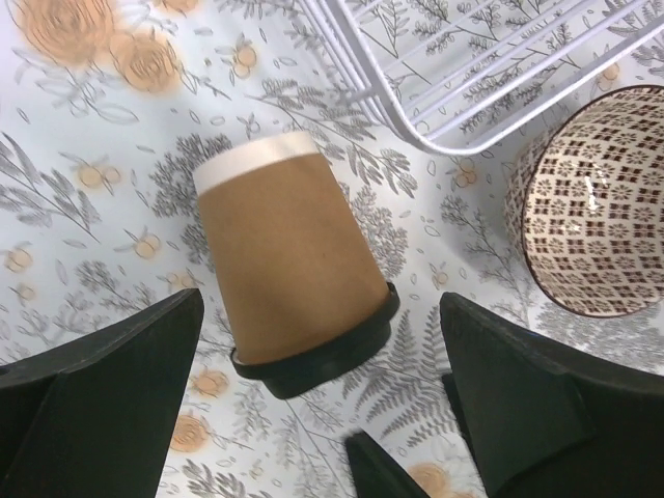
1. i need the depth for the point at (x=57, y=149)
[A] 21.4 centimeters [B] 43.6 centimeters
A
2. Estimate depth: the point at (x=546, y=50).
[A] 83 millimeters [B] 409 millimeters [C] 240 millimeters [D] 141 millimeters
C
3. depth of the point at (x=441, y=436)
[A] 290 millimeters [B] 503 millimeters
A
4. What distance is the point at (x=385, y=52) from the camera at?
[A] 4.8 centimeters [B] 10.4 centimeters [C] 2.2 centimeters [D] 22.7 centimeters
D
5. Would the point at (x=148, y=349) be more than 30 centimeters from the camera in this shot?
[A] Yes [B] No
B
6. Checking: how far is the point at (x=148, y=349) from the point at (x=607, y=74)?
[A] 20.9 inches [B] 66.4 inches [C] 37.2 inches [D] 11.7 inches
D
